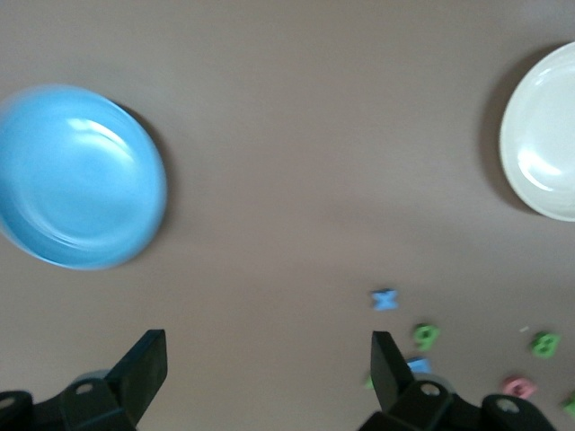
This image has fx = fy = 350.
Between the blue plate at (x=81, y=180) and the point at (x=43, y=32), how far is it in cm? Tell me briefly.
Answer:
Just about 16.5 centimeters.
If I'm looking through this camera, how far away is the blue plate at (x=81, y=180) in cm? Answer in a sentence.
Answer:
I'd estimate 40.7 centimeters.
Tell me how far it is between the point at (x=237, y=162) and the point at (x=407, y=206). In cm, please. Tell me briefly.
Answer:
roughly 21.1 centimeters
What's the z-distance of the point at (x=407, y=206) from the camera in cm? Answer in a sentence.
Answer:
It's roughly 42.3 centimeters from the lens.
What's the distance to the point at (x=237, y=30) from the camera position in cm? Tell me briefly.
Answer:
38.6 centimeters from the camera.
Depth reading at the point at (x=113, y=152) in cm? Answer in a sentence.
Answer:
I'd say 40.2 centimeters.
